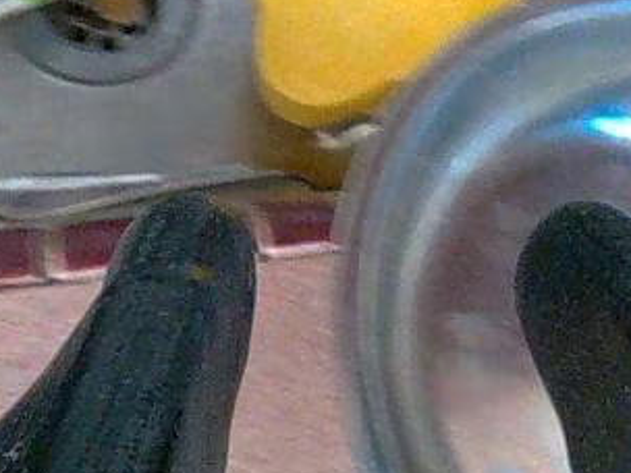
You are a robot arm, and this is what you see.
From the camera's viewpoint, the farther of the spot at <154, 332> and the spot at <328, 61> is the spot at <328, 61>.
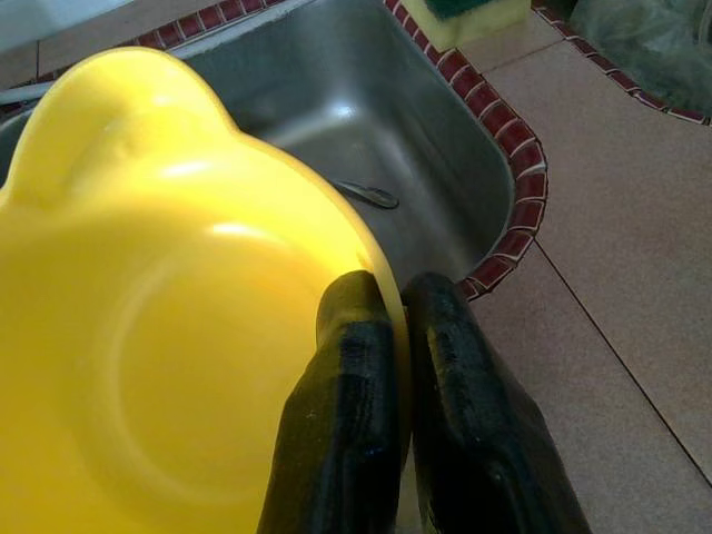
From the camera's viewpoint, the farther of the spot at <423, 279> and the yellow bowl at pixel <167, 334> is the yellow bowl at pixel <167, 334>.
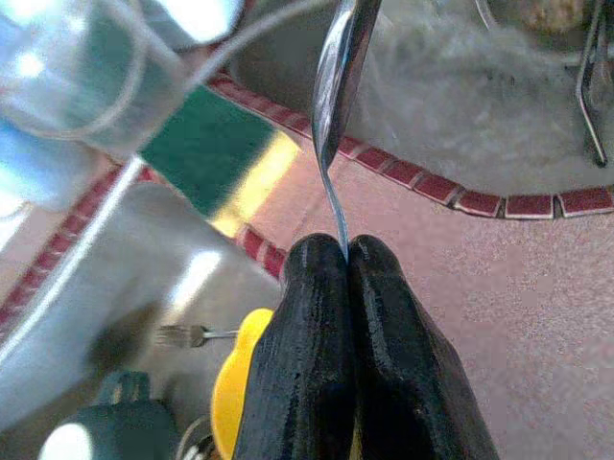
From the camera's viewpoint, the farther of the steel spoon at pixel <344, 57> and the spot at <521, 199> is the spot at <521, 199>.
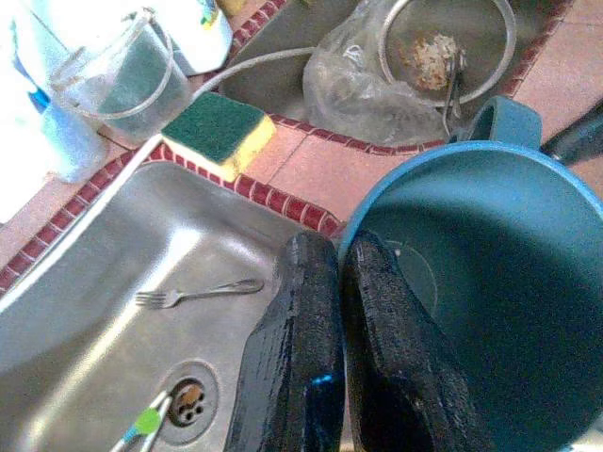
From the camera's viewpoint, the farther of the drain at pixel <187, 400> and the spot at <391, 78> is the spot at <391, 78>.
